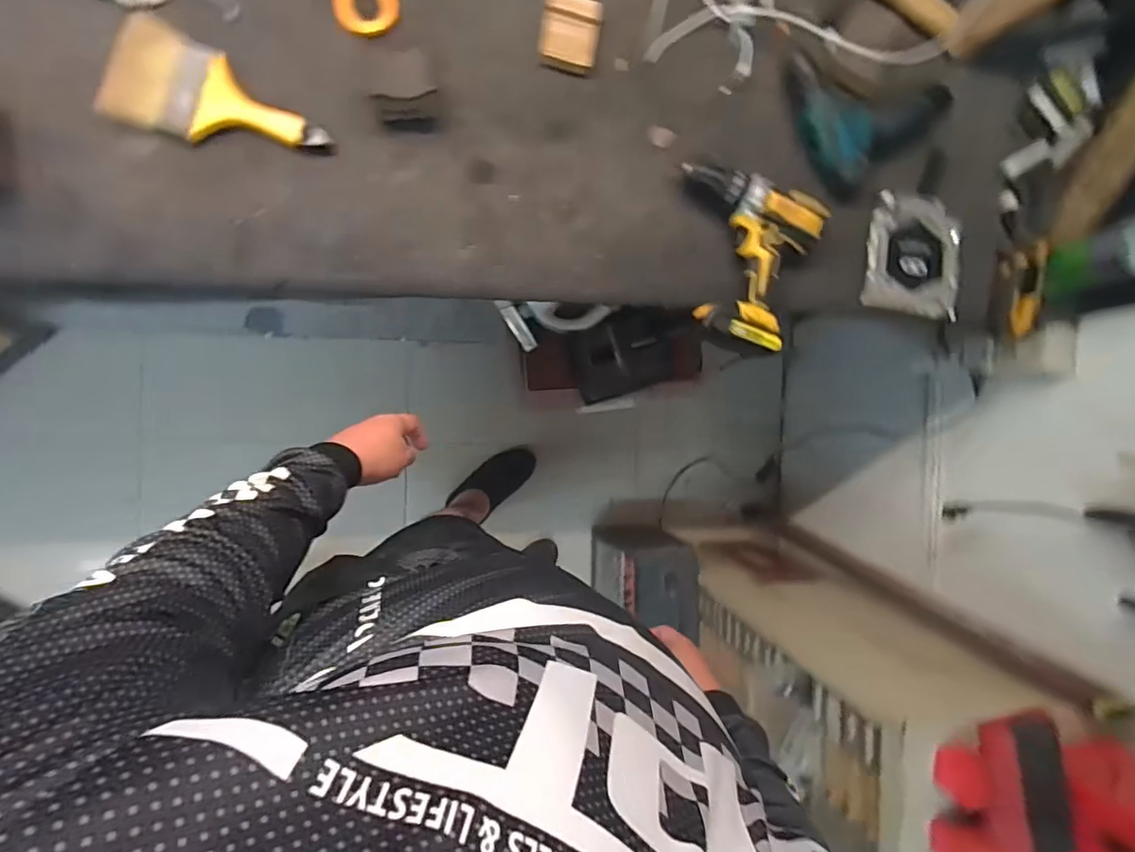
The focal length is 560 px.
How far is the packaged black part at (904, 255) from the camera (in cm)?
78.2
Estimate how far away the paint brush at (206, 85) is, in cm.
61.7
